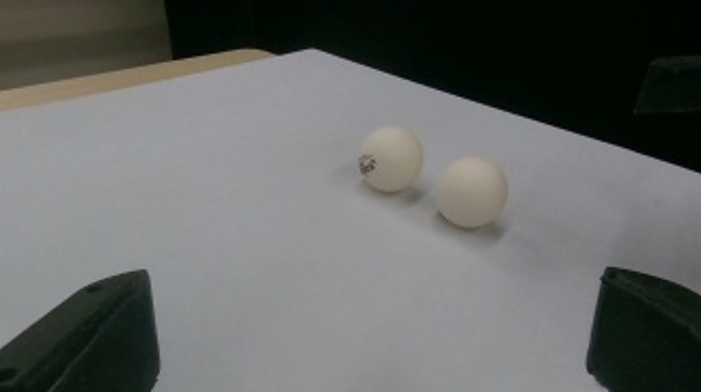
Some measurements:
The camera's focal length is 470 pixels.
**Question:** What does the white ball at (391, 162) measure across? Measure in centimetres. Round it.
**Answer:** 4 centimetres

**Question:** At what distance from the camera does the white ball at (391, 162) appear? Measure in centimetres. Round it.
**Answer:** 27 centimetres

